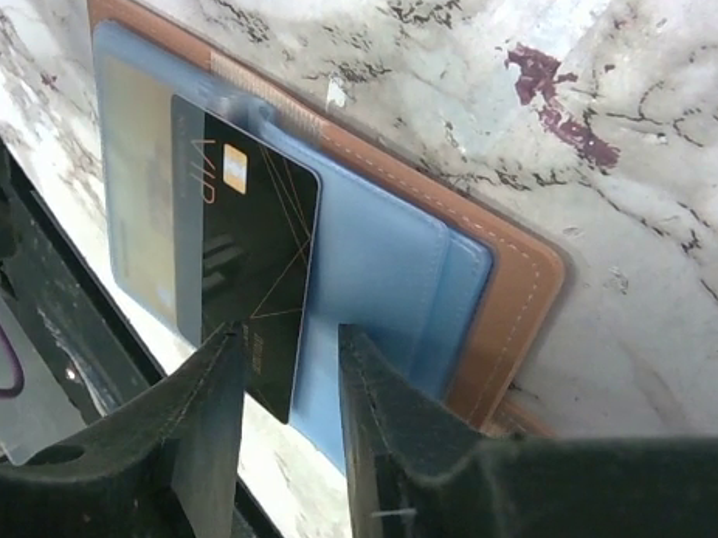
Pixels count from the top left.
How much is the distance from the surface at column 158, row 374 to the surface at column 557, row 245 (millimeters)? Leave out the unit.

234

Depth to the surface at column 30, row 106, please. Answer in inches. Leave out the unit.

9.9

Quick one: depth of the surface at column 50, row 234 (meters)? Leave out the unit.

0.309

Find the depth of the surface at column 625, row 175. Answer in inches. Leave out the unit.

4.0

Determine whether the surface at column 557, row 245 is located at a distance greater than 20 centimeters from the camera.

No.

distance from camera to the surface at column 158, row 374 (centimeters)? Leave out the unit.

29.6

